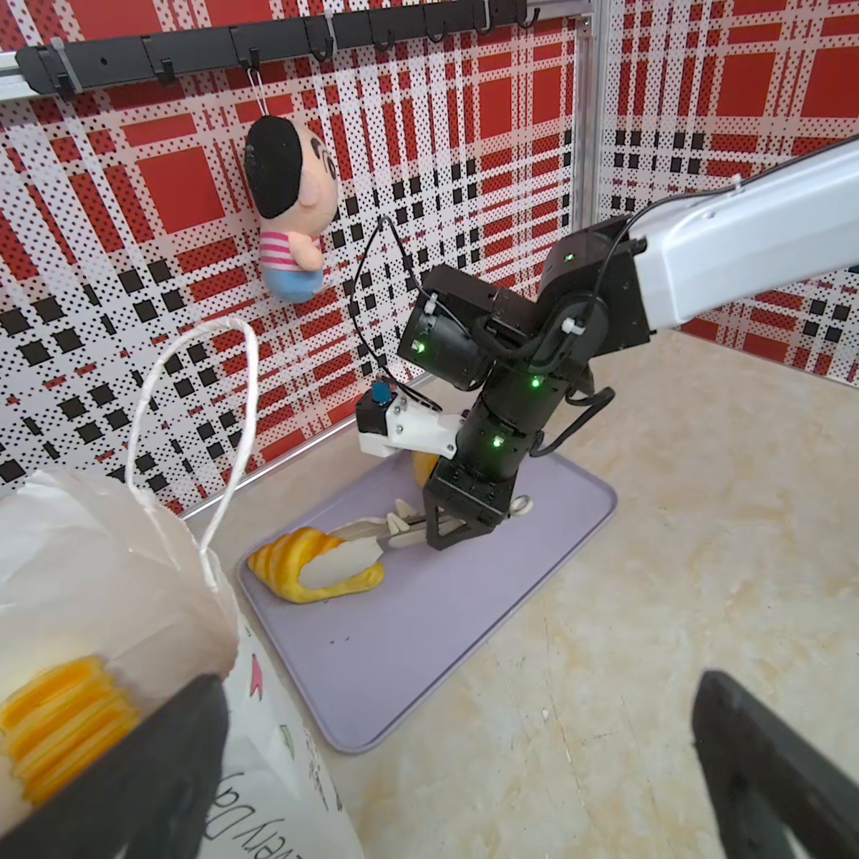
**Question:** whats the distance gripper tips -> the ridged long roll at <66, 718>
**Answer:** approximately 33.8 centimeters

**Question:** Find the left/right offset of the croissant at <298, 558> relative to the tips of the gripper.
**Answer:** left 15.9 centimeters

**Question:** After a 20 centimeters push forward along its pointing axis, is the end effector still shy of the croissant at <298, 558>? Reply YES or NO.
**Answer:** YES

